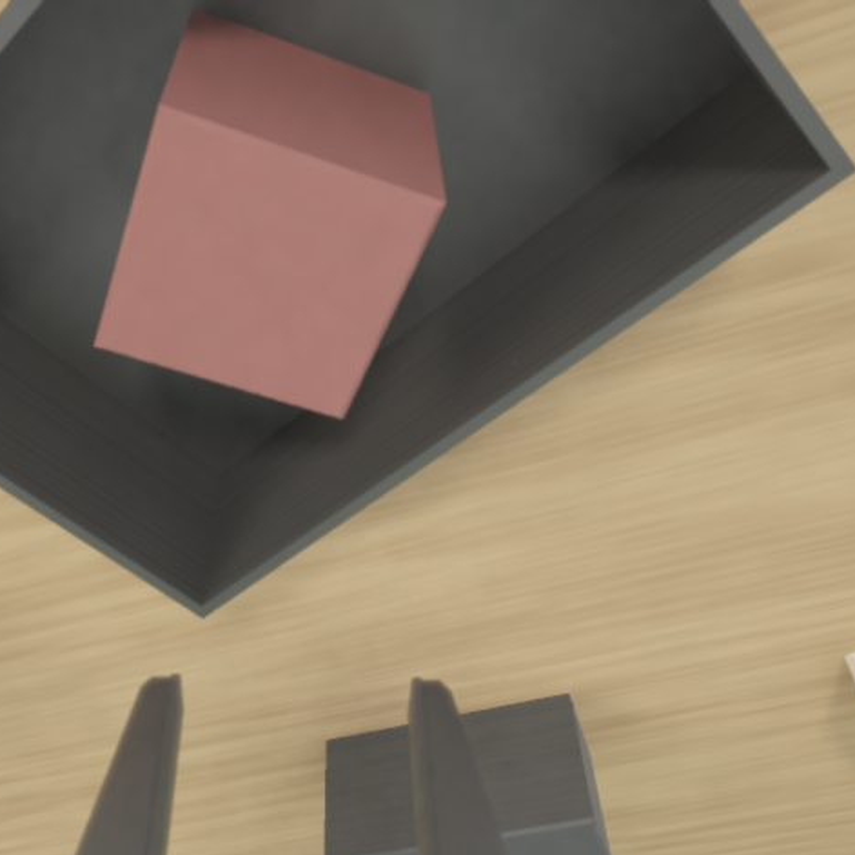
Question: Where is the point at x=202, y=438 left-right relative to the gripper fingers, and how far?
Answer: 2.8 cm to the left.

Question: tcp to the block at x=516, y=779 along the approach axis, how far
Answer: Roughly 11.6 cm.

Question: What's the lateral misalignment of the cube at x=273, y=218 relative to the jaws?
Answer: 0.5 cm to the left.

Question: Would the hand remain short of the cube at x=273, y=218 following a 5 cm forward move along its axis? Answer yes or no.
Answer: Yes.

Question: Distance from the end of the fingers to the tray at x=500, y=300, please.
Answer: Roughly 13.9 cm.

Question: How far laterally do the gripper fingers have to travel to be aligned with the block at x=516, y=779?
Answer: 6.4 cm to the right.

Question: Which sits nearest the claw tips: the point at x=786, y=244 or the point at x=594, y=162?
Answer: The point at x=594, y=162.

